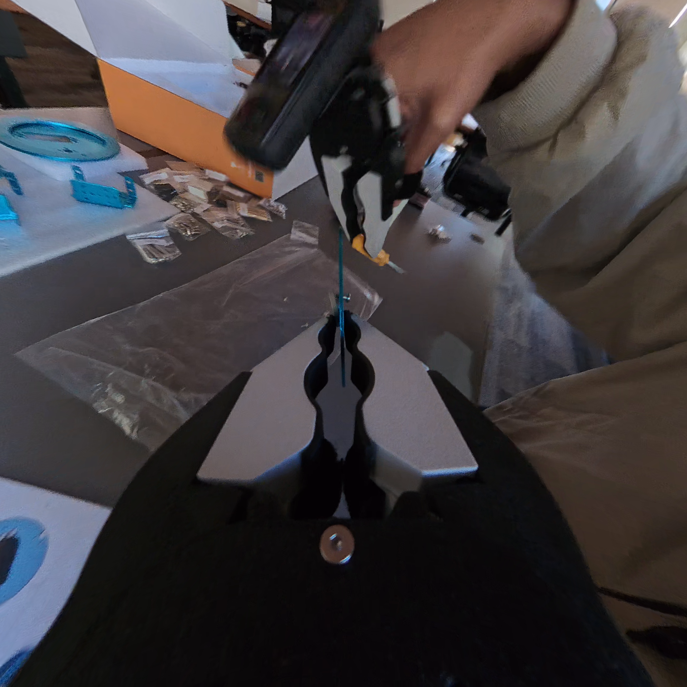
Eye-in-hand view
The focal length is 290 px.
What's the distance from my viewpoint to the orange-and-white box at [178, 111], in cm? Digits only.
41.9
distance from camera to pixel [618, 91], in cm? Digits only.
17.8
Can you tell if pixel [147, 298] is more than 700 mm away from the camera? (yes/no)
No.
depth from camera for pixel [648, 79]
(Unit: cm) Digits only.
17.6
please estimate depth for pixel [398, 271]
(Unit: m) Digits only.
0.445
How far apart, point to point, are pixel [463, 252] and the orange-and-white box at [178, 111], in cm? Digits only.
52.1
